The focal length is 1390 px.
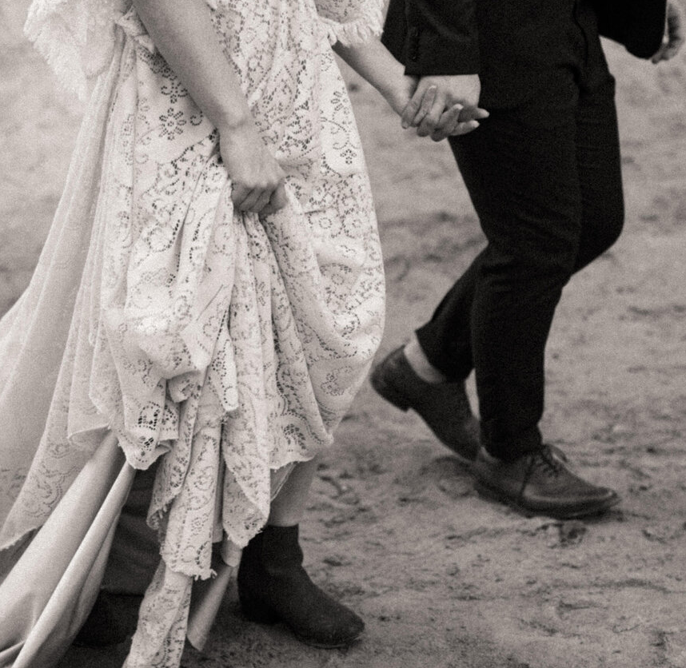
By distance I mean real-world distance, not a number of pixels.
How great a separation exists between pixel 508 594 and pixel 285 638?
0.52 meters

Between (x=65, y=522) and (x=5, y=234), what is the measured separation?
9.07ft

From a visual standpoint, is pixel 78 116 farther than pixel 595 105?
Yes

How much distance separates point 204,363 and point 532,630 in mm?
989

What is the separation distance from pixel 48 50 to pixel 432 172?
11.0 ft

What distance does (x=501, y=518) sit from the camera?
3.34 meters

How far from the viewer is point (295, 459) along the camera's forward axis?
254 centimetres

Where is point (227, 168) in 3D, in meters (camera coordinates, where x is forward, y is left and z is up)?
(2.34, 0.20, 0.28)

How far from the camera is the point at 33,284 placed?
2569 millimetres

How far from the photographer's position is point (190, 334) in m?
2.27

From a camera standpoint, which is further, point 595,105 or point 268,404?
point 595,105

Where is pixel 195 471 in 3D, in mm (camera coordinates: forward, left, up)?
(2371, 252, -236)

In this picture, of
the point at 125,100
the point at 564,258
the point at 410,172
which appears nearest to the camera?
the point at 125,100

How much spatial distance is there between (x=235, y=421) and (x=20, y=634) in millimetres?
591

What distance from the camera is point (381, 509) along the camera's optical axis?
11.2 ft

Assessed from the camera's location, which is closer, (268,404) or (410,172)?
(268,404)

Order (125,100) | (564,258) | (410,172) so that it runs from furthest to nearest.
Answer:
(410,172), (564,258), (125,100)

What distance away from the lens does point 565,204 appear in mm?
3025

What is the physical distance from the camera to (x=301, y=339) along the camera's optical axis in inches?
97.8

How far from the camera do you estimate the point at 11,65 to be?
19.5 feet

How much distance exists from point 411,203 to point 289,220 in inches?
115

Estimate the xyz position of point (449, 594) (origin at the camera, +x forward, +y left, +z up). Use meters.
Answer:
(3.00, -0.23, -0.56)

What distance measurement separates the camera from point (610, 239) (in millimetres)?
3239
